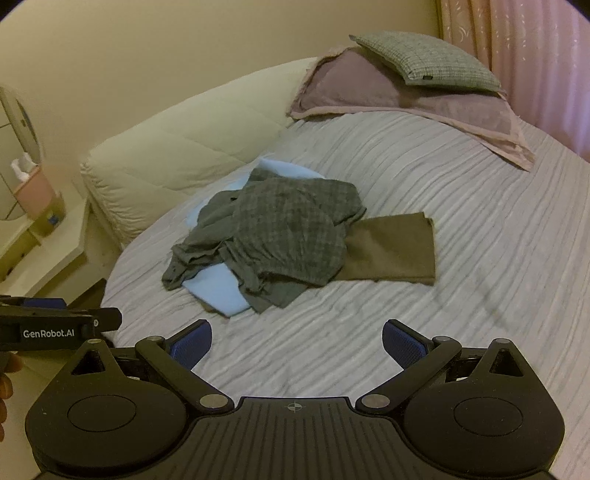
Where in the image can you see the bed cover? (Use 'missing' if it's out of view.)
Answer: column 460, row 206
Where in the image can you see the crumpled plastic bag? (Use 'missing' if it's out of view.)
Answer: missing
